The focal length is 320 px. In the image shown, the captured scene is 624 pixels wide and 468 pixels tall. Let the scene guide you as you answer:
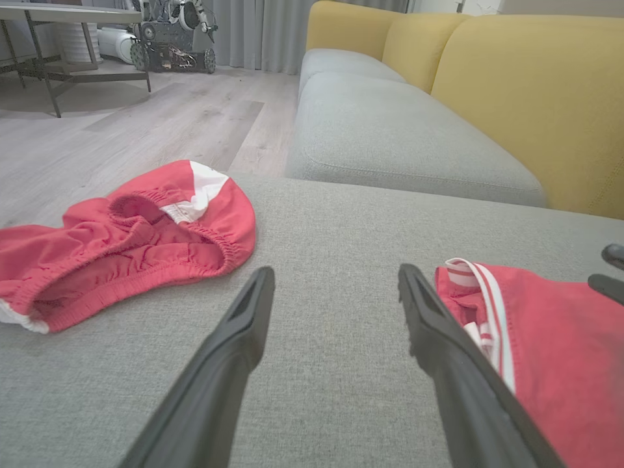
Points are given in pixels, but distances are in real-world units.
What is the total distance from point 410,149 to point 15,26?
2686 millimetres

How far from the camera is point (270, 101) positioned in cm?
237.9

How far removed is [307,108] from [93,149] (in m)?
0.97

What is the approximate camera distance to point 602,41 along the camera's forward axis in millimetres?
619

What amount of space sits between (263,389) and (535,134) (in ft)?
2.92

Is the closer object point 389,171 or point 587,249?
point 587,249

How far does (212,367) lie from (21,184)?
1.39m

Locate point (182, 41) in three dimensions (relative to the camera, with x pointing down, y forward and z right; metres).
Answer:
(-1.683, 2.883, -1.125)

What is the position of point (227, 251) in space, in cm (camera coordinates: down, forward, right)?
(1.5, 25.9, -6.7)

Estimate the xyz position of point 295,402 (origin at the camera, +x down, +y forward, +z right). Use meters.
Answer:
(0.102, 0.187, -0.010)

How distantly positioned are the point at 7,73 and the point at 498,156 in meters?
3.17

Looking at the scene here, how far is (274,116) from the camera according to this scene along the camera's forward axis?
2.04 metres

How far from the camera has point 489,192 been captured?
24.69 inches

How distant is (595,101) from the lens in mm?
604

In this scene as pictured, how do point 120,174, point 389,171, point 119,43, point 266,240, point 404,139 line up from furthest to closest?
1. point 119,43
2. point 120,174
3. point 404,139
4. point 389,171
5. point 266,240

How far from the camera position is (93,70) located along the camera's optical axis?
8.498ft

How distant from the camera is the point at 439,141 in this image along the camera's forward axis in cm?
71.0

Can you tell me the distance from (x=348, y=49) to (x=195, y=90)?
48.99 inches

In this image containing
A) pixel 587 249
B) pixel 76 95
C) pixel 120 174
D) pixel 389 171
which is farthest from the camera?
pixel 76 95

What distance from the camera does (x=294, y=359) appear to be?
21.0cm

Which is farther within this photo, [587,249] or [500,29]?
[500,29]

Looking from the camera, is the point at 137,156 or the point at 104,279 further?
the point at 137,156

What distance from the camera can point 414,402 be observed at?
19.1 centimetres
